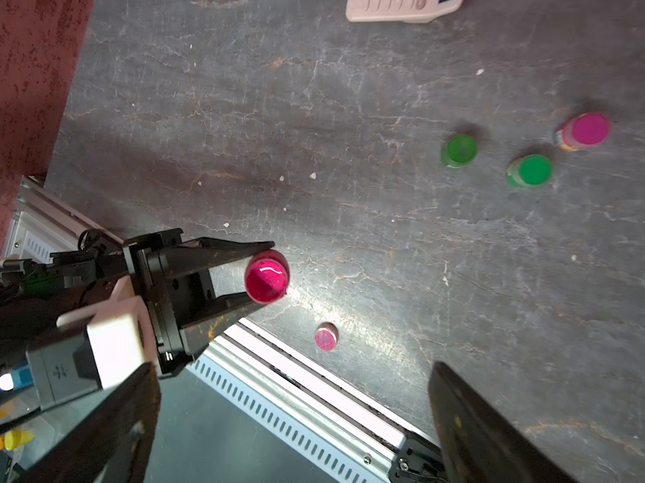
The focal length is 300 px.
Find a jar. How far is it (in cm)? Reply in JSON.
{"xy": [267, 277], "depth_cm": 20.4}
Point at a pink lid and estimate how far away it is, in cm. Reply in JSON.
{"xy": [325, 336], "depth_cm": 42.1}
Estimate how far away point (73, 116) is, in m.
0.565
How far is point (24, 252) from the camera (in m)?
0.611
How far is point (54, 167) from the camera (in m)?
0.584
